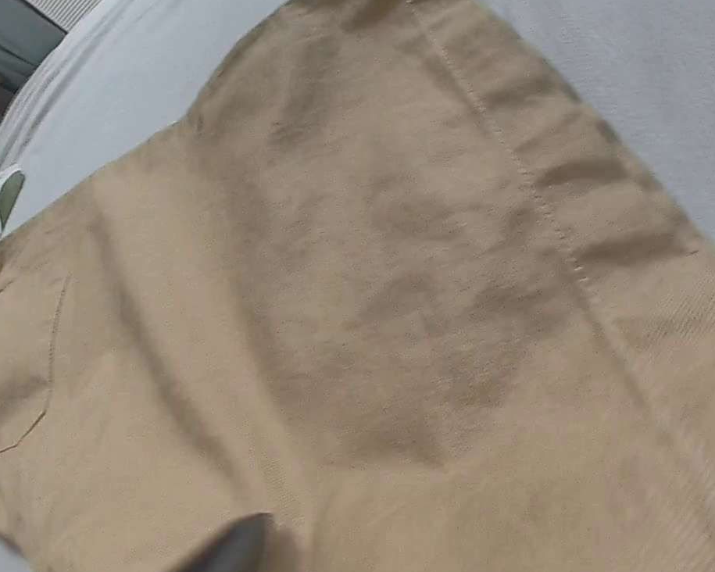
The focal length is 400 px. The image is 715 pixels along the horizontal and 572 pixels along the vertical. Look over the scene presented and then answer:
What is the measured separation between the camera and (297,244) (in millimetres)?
130

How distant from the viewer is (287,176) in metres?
0.142

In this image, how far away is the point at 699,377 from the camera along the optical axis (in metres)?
0.065

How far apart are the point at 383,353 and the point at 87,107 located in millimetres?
464

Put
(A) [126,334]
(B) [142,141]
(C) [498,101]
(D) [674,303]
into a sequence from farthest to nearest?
(B) [142,141], (A) [126,334], (C) [498,101], (D) [674,303]

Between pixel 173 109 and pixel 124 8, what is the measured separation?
1.550 ft

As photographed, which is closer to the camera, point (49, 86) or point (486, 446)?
point (486, 446)

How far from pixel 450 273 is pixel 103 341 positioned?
0.167 meters

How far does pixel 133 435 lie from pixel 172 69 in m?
0.268

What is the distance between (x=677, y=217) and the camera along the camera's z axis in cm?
8.1

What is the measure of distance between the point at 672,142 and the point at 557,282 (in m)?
0.051

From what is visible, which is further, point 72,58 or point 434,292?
point 72,58

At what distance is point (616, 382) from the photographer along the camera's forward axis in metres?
0.074

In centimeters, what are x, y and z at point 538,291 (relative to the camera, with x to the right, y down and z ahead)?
(4.3, 0.1, 9.1)

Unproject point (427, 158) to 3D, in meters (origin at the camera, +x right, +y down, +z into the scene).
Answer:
(0.020, -0.037, 0.115)

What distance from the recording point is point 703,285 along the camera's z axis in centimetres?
7.3

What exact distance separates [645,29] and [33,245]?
0.370 meters

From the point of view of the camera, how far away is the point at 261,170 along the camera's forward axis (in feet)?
0.490

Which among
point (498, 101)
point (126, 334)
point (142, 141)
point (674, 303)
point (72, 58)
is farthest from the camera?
point (72, 58)

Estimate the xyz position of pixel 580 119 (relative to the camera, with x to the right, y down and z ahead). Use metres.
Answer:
(0.063, -0.047, 0.102)

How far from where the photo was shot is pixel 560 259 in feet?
0.302

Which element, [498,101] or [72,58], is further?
[72,58]

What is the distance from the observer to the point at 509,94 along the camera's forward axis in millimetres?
113
